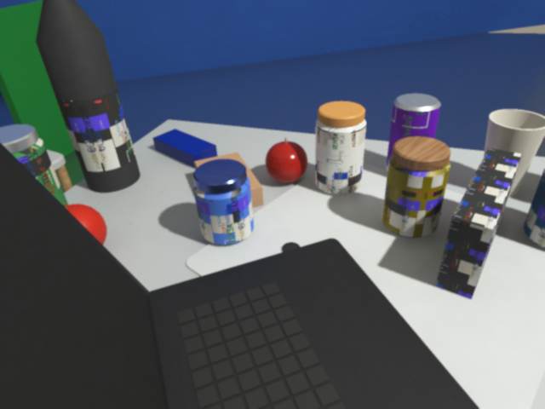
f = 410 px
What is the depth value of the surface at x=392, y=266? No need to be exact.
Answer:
486 mm
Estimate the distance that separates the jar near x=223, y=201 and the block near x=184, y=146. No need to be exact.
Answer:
280 mm
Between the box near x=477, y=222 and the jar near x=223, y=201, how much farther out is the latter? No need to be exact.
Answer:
98 mm
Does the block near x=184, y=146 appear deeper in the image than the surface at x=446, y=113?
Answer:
No
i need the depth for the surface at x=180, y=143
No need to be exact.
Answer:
745 mm
